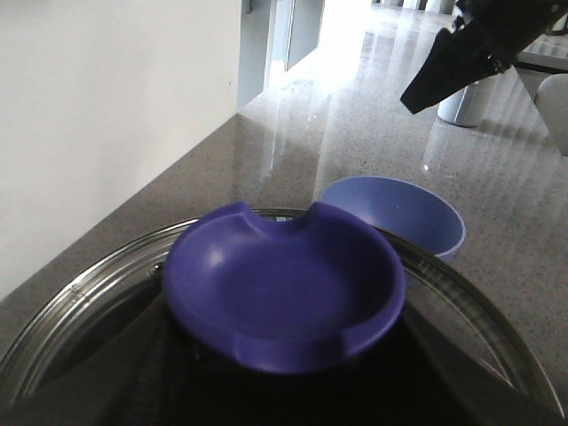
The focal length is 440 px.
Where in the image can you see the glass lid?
(71, 293)

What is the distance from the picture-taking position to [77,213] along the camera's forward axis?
17.57 inches

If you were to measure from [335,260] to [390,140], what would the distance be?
0.700 meters

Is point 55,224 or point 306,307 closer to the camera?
point 306,307

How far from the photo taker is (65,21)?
369 millimetres

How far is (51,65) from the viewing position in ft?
1.201

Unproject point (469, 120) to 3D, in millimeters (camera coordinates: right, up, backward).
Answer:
(365, 148, -871)

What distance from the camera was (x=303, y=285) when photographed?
10.4 cm

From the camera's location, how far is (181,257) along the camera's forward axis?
3.96 inches

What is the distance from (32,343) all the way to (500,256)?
0.511 metres

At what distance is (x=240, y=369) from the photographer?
112 millimetres

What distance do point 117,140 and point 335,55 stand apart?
89.0 cm

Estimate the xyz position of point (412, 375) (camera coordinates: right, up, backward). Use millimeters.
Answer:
(25, -35, -85)

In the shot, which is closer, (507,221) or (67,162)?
(67,162)

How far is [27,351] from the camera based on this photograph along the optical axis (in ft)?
0.469

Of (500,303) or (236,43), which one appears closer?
(500,303)

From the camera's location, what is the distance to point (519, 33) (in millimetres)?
365

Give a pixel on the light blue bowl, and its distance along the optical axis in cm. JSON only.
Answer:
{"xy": [400, 208], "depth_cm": 51.3}

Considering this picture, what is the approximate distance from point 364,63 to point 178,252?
118.6cm
